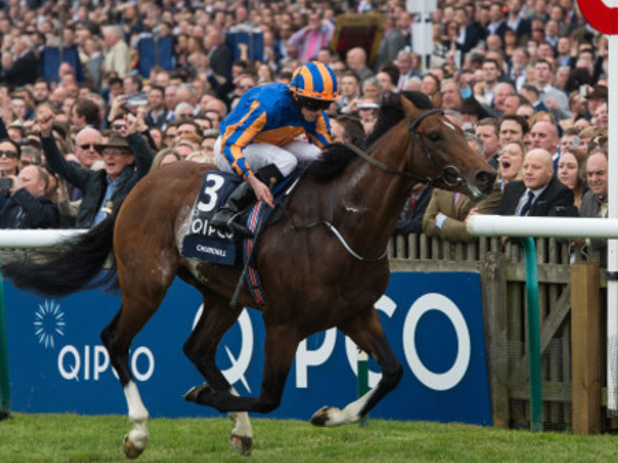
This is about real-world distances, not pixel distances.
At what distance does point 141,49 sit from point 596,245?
24682 millimetres

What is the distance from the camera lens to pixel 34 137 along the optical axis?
82.3 ft

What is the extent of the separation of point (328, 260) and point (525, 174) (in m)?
3.18

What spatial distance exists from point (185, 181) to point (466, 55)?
1768 centimetres

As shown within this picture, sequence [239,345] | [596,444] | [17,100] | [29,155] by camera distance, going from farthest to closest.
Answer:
[17,100], [29,155], [239,345], [596,444]

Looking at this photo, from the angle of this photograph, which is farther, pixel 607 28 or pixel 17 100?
pixel 17 100

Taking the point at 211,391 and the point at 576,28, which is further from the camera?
the point at 576,28

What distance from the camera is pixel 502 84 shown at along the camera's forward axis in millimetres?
24071

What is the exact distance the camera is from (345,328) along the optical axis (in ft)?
45.0

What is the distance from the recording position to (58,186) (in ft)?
69.6

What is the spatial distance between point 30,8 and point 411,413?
135ft

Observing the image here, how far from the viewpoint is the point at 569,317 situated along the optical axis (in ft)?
48.5

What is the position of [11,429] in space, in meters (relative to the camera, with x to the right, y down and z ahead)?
(-1.61, 1.08, 15.91)

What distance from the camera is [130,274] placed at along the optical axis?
49.0ft

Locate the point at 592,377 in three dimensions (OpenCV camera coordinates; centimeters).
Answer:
(139, 72, 1445)

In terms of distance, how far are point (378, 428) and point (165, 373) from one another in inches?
79.7

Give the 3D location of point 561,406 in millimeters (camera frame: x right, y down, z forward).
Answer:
(1274, 883, 14859)

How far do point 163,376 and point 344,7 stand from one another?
2318 centimetres

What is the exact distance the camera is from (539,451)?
1333 centimetres

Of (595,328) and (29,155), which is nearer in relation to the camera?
(595,328)

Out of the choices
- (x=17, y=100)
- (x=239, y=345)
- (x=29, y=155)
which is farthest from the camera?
(x=17, y=100)

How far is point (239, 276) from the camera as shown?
1424cm

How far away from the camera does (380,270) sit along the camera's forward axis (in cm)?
1347
